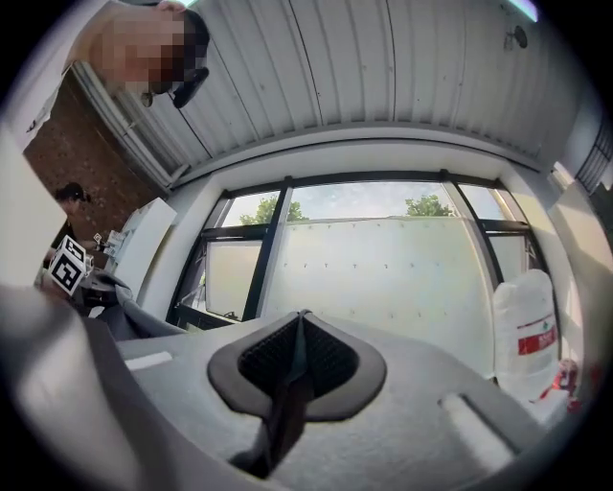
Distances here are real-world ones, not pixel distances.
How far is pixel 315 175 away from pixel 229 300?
4.937 ft

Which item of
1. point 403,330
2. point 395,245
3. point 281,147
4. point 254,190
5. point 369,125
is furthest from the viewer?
point 254,190

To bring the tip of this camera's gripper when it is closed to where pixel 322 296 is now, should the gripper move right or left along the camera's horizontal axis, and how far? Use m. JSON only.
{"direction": "right", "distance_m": 0.137}

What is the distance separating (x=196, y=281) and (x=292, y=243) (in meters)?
1.116

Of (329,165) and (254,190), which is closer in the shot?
(329,165)

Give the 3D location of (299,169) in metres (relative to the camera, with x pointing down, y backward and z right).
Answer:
(-0.769, -1.411, -0.028)

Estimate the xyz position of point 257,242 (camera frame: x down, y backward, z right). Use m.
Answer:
(-0.010, -1.277, -0.405)

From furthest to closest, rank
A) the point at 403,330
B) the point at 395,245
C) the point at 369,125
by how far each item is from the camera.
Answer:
the point at 369,125
the point at 395,245
the point at 403,330

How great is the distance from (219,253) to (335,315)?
1265 millimetres

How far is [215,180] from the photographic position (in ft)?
5.180

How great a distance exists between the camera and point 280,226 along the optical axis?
1.205 meters

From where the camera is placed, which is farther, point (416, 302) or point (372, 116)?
point (372, 116)

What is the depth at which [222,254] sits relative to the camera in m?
1.390

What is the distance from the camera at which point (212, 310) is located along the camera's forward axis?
1278mm

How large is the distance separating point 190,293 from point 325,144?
197.8cm

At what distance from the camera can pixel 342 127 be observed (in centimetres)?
111.9

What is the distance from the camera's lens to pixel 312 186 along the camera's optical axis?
1.455m

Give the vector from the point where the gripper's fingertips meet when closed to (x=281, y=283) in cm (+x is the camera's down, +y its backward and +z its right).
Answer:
(23.5, -90.7, -14.3)

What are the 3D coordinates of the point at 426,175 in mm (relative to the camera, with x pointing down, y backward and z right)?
(-696, -1128, 1272)

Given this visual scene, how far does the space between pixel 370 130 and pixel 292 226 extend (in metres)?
1.130

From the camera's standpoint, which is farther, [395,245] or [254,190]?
[254,190]

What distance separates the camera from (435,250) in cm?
82.1

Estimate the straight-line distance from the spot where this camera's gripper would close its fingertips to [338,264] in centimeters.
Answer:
91.4

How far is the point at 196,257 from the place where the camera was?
4.298 ft

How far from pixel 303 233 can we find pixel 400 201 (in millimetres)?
903

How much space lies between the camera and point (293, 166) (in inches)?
54.75

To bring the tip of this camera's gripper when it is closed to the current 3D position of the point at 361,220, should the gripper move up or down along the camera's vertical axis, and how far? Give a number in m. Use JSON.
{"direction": "up", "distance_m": 0.239}
